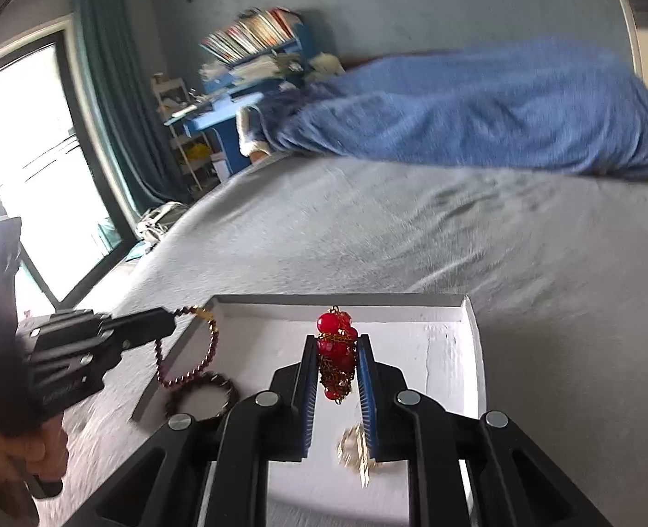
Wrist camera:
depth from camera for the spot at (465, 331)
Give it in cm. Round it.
22
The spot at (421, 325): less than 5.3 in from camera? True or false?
false
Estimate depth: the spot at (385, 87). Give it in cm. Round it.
85
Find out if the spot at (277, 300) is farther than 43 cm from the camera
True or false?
false
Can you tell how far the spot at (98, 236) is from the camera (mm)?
1594
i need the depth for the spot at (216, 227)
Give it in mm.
594
